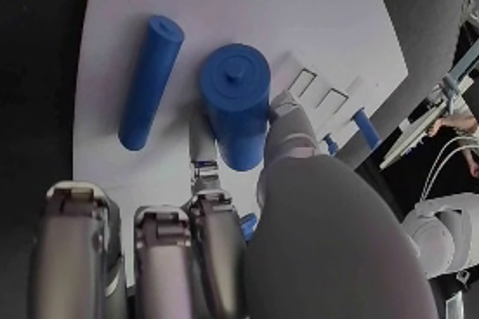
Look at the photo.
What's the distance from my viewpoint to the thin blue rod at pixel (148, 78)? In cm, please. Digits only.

7.8

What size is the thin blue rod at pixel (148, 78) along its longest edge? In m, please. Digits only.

0.049

